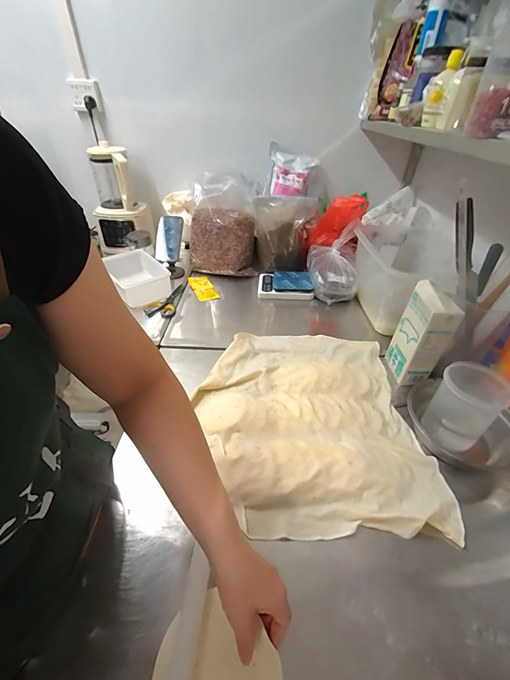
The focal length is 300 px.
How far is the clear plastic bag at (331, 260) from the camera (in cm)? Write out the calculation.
Edge pixels: (348, 224), (345, 301)
Actual size ≈ 24.0 cm
Size in the image = sqrt((348 - 345)^2 + (301 - 224)^2) = 77 px
Depth = focal length * actual size / size in the image = 300 * 24.0 / 77 = 93.5 cm
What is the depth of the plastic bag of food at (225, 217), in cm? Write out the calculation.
Edge pixels: (220, 170), (220, 275)
Actual size ≈ 35.9 cm
Size in the image = 275 - 170 = 105 px
Depth = focal length * actual size / size in the image = 300 * 35.9 / 105 = 102.6 cm
